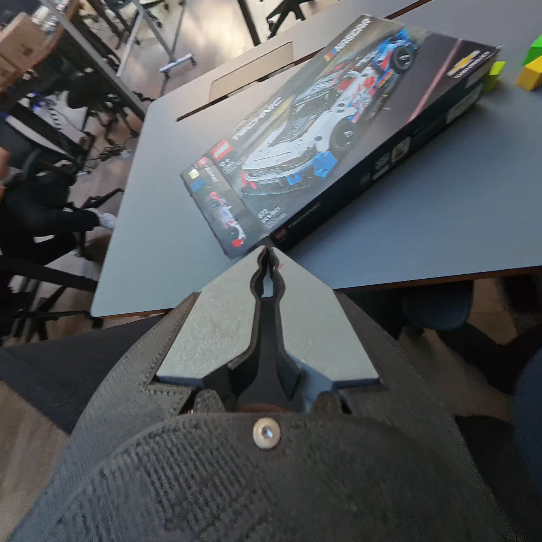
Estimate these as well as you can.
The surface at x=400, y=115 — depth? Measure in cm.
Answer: Looks like 32.9 cm.
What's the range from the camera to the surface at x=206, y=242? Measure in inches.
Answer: The depth is 19.2 in.
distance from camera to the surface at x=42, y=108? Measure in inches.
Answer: About 152.2 in from the camera.
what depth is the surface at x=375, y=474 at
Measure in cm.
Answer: Around 4.5 cm.
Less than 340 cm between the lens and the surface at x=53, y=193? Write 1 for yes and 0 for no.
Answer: 1
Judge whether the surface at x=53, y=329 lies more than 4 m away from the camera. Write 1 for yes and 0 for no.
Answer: 0
